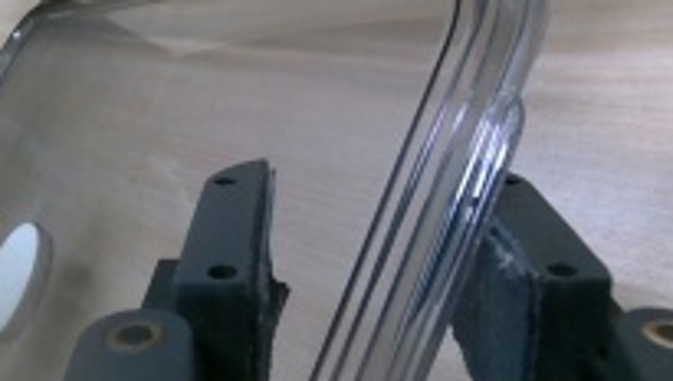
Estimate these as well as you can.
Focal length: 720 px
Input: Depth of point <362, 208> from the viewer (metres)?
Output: Maybe 0.144 m.
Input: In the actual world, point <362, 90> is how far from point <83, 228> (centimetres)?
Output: Approximately 11.1 cm.
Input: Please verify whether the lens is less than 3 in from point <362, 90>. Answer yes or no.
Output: no
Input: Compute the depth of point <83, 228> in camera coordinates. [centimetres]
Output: I'd estimate 22.2 cm.
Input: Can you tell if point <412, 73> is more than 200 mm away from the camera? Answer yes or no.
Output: no
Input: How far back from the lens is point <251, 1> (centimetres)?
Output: Depth: 20.5 cm.
